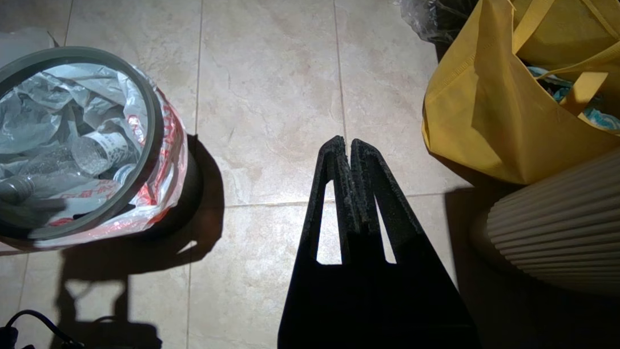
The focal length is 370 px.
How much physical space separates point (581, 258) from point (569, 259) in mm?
18

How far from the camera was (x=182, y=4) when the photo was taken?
2.759 ft

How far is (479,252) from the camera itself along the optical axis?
64.7 cm

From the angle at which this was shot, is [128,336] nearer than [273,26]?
Yes

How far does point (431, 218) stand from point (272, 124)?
1.179 feet

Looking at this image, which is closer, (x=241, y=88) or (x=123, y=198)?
(x=123, y=198)

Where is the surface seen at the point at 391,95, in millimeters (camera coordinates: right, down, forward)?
(168, -164, 757)

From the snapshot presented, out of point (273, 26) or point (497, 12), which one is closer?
point (497, 12)

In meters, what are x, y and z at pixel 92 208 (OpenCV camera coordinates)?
(-0.264, 0.041, 0.455)

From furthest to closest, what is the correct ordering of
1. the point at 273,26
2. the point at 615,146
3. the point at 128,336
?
the point at 273,26 → the point at 128,336 → the point at 615,146

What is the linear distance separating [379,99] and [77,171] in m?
0.547

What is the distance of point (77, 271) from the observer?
690 millimetres

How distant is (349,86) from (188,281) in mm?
490

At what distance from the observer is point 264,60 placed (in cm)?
78.8

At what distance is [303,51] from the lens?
79.2 cm

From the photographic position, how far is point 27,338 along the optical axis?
2.170ft

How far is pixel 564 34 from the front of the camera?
47.6 centimetres

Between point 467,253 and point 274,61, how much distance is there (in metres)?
0.542

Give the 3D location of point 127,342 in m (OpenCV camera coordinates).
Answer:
(-0.317, 0.291, 0.656)

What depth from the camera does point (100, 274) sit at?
68.8cm

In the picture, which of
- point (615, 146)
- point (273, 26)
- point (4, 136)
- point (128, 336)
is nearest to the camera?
point (615, 146)

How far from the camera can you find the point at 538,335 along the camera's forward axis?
625 mm

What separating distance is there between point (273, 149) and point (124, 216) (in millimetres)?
344
